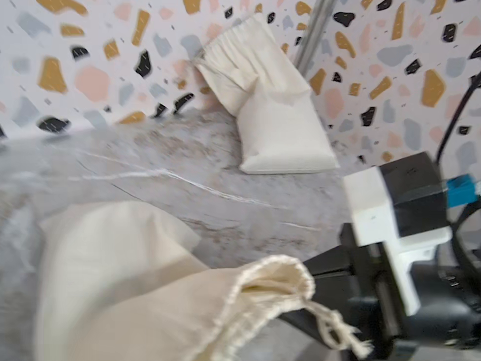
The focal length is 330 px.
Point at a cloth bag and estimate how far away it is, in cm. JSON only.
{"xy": [252, 77], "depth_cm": 60.7}
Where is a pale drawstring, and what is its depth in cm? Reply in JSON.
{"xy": [331, 321], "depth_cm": 21.0}
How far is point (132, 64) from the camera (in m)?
0.543
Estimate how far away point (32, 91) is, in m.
0.475
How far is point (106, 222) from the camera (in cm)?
33.4
